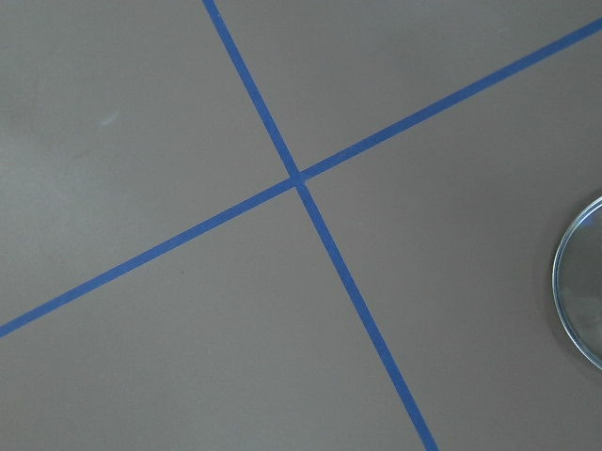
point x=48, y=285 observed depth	44.6 cm
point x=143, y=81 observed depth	44.9 cm
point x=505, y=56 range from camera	40.9 cm
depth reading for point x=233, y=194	43.0 cm
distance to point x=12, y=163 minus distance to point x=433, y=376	6.3 cm
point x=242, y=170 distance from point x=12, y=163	24.9 cm
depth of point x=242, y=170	43.1 cm
